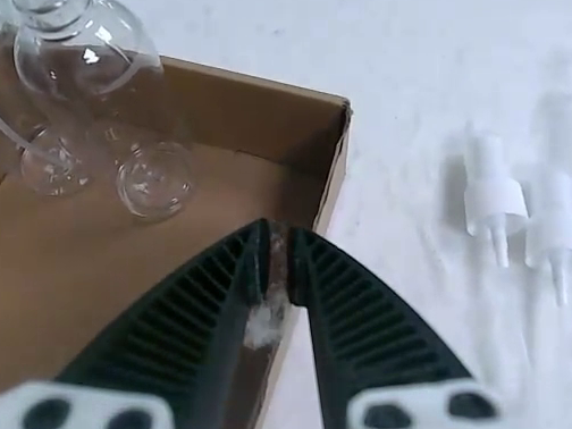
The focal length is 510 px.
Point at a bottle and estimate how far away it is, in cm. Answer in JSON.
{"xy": [85, 57], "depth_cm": 15.2}
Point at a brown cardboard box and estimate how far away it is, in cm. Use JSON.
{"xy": [31, 274], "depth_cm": 22.0}
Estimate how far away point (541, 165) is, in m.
0.227
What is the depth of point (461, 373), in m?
0.085
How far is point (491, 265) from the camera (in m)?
0.207
